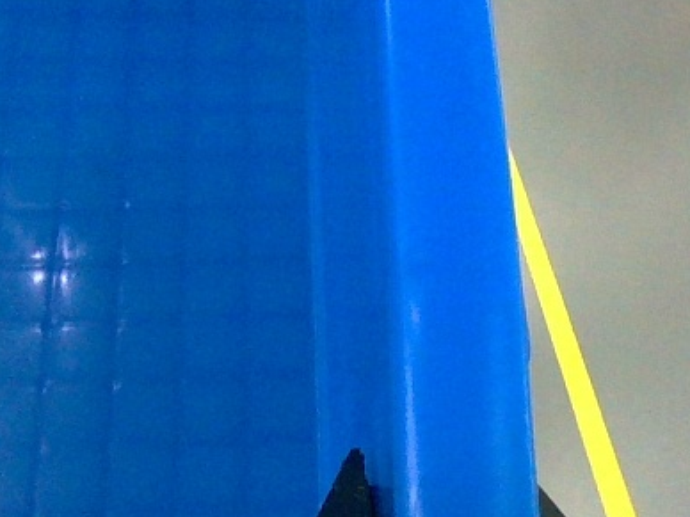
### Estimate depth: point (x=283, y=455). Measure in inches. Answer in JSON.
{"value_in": 8.8}

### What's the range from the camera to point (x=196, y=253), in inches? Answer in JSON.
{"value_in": 9.7}

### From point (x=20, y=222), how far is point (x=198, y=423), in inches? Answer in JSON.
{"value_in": 3.7}

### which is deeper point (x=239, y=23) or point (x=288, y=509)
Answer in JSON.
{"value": "point (x=239, y=23)"}

